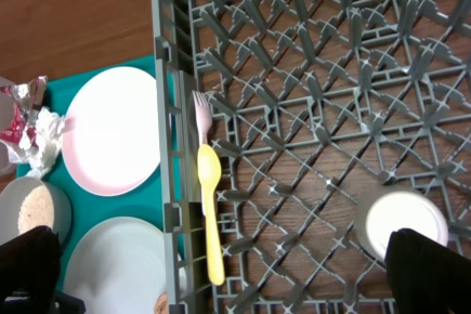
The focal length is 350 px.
In this image, the yellow spoon at 207,158 sits on the gripper's left.
The gripper's remaining advance to be level with the yellow spoon at 207,158 is 11 in.
To reach the grey rack at 368,38, the hand has to go right.
Along the gripper's pointing direction, the grey rack at 368,38 lies ahead of the fingertips by 13 in.
